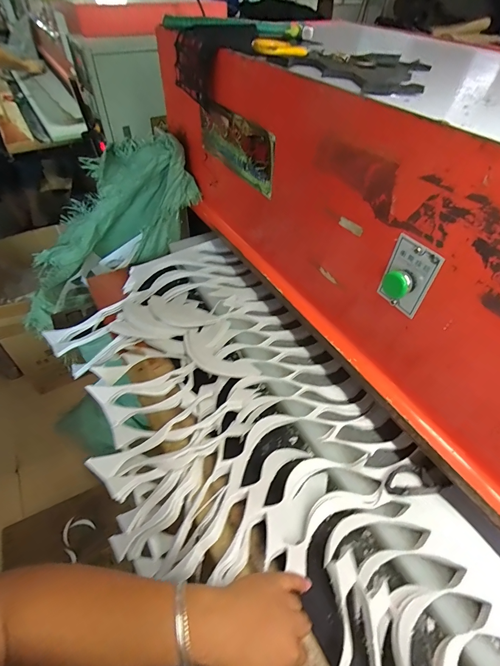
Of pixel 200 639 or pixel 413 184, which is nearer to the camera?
pixel 200 639

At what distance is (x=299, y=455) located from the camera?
541mm

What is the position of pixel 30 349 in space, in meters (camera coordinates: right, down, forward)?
(-0.949, 0.071, 1.436)

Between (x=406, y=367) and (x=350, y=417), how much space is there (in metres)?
0.188

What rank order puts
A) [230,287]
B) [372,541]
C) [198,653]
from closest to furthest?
[198,653], [372,541], [230,287]

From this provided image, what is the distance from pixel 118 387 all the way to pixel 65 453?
3.666 feet

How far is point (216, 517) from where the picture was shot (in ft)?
1.408

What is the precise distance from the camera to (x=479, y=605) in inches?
15.48

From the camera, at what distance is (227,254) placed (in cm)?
84.4

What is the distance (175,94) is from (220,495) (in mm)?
851

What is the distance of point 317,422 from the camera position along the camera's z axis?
54.4cm

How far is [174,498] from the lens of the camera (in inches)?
17.57

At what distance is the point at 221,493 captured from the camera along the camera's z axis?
1.488 feet

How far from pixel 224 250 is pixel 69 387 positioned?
120.2cm

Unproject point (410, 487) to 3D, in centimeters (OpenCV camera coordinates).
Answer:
(22.2, 21.5, 46.2)

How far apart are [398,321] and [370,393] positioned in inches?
6.44

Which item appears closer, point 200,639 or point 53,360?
point 200,639

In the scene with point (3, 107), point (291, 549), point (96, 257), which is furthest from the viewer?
point (3, 107)

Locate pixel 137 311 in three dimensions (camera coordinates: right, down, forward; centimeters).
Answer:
(-24.2, -4.7, 71.6)

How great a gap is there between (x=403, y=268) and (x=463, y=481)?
27.9 cm

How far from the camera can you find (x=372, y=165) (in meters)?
0.393

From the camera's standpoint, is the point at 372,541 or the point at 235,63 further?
the point at 235,63

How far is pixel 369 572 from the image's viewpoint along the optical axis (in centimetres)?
42.2
